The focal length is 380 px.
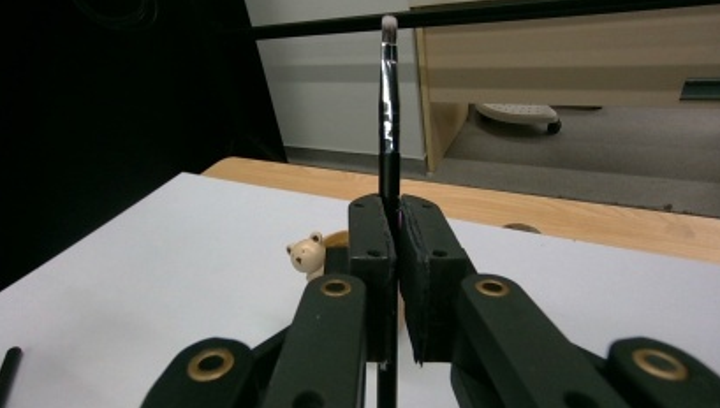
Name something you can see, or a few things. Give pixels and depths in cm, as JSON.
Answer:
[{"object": "bear", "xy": [305, 255], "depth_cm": 27.9}]

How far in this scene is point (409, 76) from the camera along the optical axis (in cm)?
148.5

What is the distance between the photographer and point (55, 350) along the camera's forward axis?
1.221 ft

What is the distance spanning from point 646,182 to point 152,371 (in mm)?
1688

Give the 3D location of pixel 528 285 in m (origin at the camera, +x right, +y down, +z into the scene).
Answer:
(0.152, 0.074, 0.345)

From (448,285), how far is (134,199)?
159.0 cm

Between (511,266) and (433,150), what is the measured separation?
4.400 feet

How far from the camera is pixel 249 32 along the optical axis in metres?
1.354

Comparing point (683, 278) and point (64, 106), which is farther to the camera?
point (64, 106)

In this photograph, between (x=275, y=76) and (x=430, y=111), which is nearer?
(x=430, y=111)

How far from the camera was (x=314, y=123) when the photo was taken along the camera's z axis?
179.4 cm

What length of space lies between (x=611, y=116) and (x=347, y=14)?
4.592 ft

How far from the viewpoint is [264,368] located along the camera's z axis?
0.208ft

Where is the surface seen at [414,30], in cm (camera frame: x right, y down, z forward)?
(19.6, -62.6, 137.8)

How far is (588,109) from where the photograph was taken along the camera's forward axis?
1.972 metres

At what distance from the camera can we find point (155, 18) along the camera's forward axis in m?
1.371

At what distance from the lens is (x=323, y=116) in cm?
174.9

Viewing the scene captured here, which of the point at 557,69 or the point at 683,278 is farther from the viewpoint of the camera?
the point at 557,69
